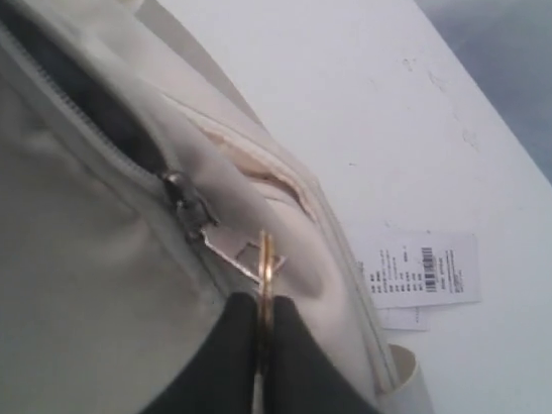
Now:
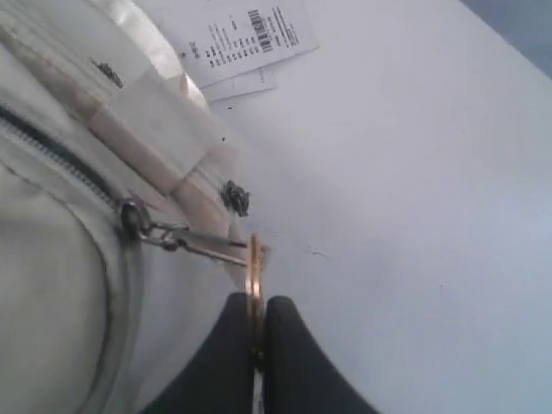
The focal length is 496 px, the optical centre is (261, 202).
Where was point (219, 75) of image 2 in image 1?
[377, 302]
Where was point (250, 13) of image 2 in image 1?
[424, 250]
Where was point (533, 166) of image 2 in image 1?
out of view
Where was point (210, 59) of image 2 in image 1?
[373, 283]
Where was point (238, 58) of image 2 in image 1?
[400, 290]
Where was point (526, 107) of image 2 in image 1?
out of view
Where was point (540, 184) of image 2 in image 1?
out of view
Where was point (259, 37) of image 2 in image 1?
[426, 276]
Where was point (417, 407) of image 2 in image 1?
out of view
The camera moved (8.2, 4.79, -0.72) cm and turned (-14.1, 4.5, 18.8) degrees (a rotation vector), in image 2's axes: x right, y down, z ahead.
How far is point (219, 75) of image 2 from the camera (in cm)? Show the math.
Match in image 1: (377, 302)
Lens distortion: small
Corrected for the turn = (377, 302) rotated by (14.1, -4.5, -18.8) degrees = (342, 145)
Parallax in x = 342 − 219 = 123 px
Pixels from centre = 342 − 261 = 81 px
Depth = (focal length × move right − pixels from centre × move ahead) ÷ parallax = (496 × 8.2 − 81 × (-0.72)) ÷ 123 = (4067.2 − (-58.32)) ÷ 123 = 4125.52 ÷ 123 = 33.5 cm
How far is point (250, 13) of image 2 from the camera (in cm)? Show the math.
Match in image 1: (424, 250)
Lens distortion: small
Corrected for the turn = (424, 250) rotated by (14.1, -4.5, -18.8) degrees = (372, 81)
Parallax in x = 372 − 250 = 122 px
Pixels from centre = 372 − 261 = 111 px
Depth = (focal length × move right − pixels from centre × move ahead) ÷ parallax = (496 × 8.2 − 111 × (-0.72)) ÷ 122 = (4067.2 − (-79.92)) ÷ 122 = 4147.12 ÷ 122 = 34.0 cm
